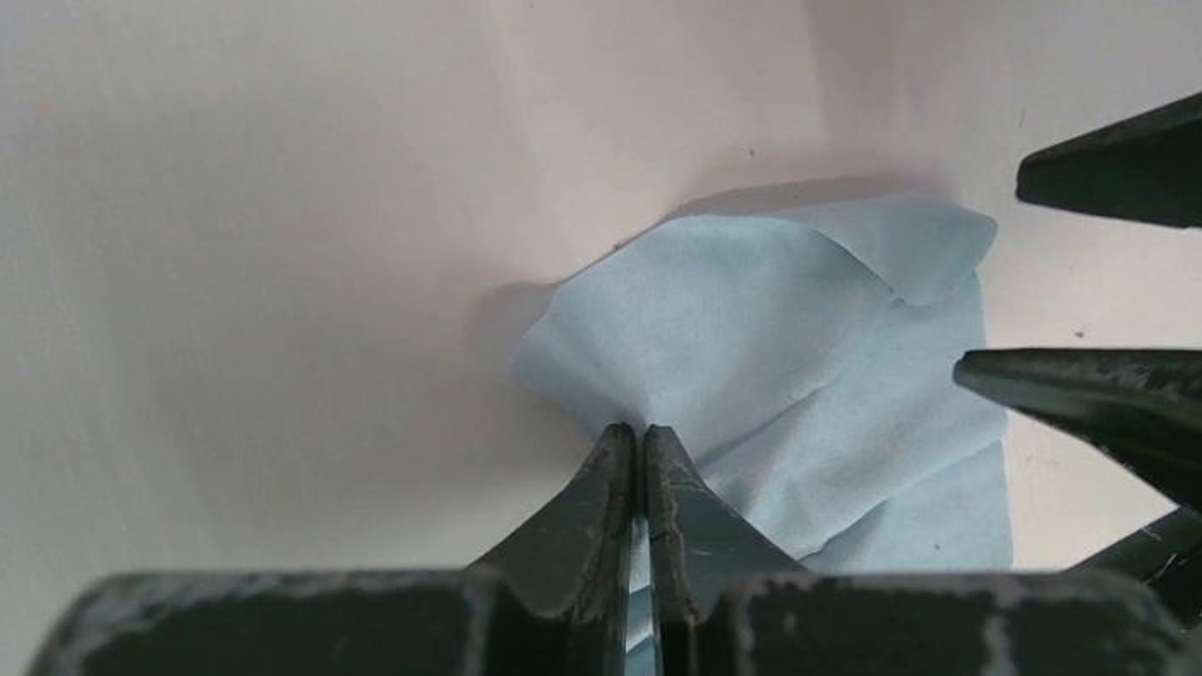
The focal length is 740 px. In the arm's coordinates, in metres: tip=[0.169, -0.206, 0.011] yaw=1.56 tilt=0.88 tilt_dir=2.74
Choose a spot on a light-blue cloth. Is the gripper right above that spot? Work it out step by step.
Light-blue cloth: at (767, 333)
Spot straight below the gripper: (628, 439)
Error right in the picture ≈ 0.032 m
Error up in the picture ≈ 0.021 m
Picture right, in the arm's axes = (cos(yaw), sin(yaw)) = (cos(1.56), sin(1.56)) = (0.011, 1.000)
Picture up, in the arm's axes = (-sin(yaw), cos(yaw)) = (-1.000, 0.011)
Move = error right × picture right + error up × picture up = 0.032 × (0.011, 1.000) + 0.021 × (-1.000, 0.011) = (-0.021, 0.032) m
Target = tip + move = (0.169, -0.206) + (-0.021, 0.032) = (0.148, -0.174) m
Length of the move = √((-0.021)² + 0.032²) = 0.038 m
Lined up (within 0.02 m)? 0.038 ≥ 0.02, so no
